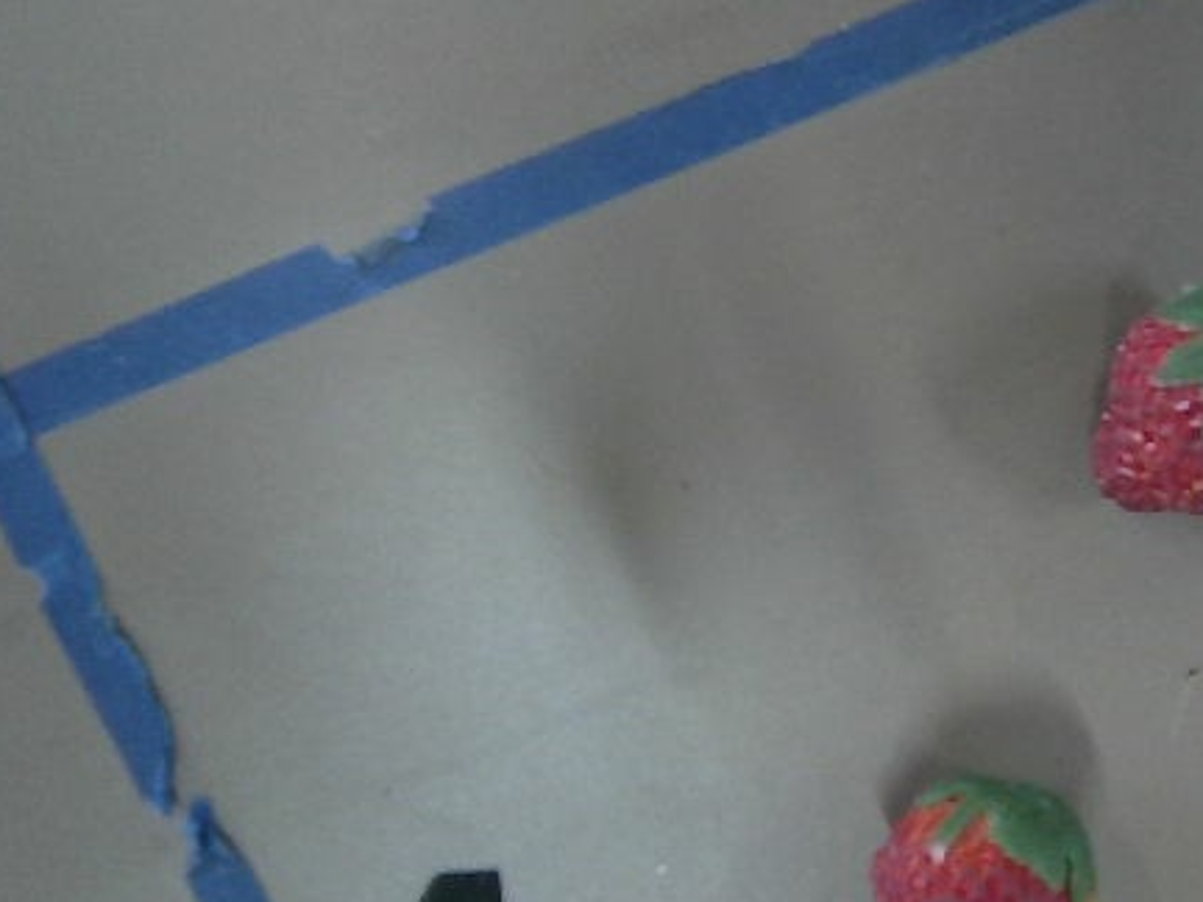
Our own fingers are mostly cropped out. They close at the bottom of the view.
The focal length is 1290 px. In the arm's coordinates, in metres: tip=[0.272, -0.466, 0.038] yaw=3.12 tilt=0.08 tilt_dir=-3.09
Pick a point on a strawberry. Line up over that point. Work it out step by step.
Strawberry: pixel (984, 875)
Where the gripper would land: (847, 764)
Gap right in the image: about 0.017 m
Gap up in the image: about -0.010 m
Image right, in the arm's axes = (cos(yaw), sin(yaw)) = (cos(3.12), sin(3.12)) = (-1.000, 0.022)
Image up, in the arm's axes = (-sin(yaw), cos(yaw)) = (-0.022, -1.000)
Move = gap right * image right + gap up * image up = 0.017 * (-1.000, 0.022) + (-0.010) * (-0.022, -1.000) = (-0.017, 0.010) m
Target = tip + move = (0.272, -0.466) + (-0.017, 0.010) = (0.255, -0.456) m
Distance to move = sqrt((-0.017)^2 + 0.010^2) = 0.01972 m
Already lined up (within 0.02 m)? 0.01972 < 0.02, so yes
